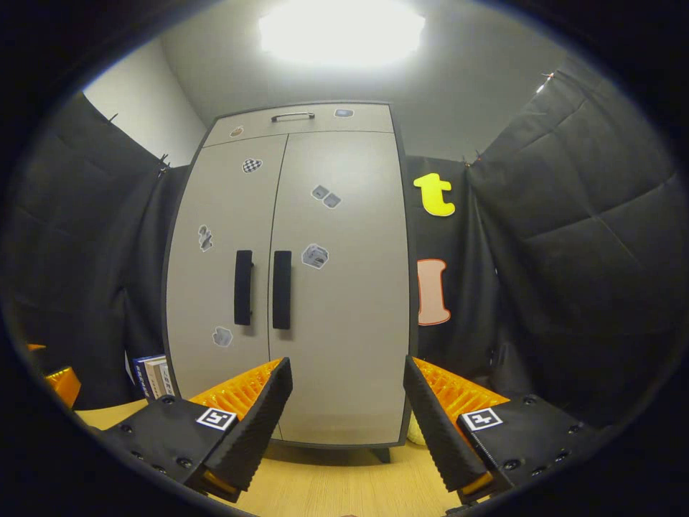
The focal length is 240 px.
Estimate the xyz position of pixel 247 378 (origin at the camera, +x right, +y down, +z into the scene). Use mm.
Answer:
(-57, 78, 108)

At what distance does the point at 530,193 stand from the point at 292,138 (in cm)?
77.4

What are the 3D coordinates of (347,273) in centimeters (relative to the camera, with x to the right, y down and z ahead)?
(0.4, 2.8, 38.3)

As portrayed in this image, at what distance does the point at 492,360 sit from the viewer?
71.5 centimetres

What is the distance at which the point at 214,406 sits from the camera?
7.2 centimetres

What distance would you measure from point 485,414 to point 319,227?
15.12 inches

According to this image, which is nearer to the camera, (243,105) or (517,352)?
(517,352)

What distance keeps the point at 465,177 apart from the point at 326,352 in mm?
1124

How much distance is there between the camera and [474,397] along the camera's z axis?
80mm

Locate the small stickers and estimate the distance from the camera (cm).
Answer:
(314, 255), 39.2 cm

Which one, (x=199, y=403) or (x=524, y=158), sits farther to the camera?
(x=524, y=158)

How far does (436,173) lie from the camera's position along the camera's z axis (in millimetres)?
1034

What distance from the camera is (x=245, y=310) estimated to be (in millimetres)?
343

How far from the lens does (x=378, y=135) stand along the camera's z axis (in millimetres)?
450

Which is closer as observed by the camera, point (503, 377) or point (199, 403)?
point (199, 403)

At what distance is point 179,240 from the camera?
40.1cm

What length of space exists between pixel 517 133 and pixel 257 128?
0.94 metres

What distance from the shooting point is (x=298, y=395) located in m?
0.33
